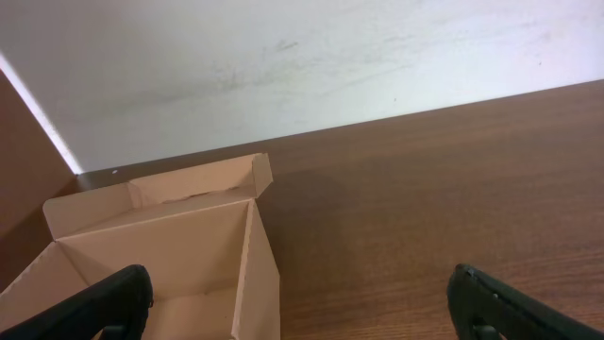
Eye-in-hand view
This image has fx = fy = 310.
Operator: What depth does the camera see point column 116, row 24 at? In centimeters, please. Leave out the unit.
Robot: 53.5
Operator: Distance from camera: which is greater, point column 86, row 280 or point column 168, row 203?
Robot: point column 168, row 203
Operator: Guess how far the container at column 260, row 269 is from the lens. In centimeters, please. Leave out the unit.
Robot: 24.1
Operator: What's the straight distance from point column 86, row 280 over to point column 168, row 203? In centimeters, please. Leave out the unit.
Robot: 12.7
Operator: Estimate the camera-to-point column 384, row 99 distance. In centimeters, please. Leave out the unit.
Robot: 59.7
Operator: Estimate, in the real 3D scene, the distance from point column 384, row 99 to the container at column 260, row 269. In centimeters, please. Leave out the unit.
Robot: 45.8
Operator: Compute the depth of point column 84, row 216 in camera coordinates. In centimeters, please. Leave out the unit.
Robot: 31.9
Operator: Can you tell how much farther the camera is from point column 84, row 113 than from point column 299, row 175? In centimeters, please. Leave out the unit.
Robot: 12.9
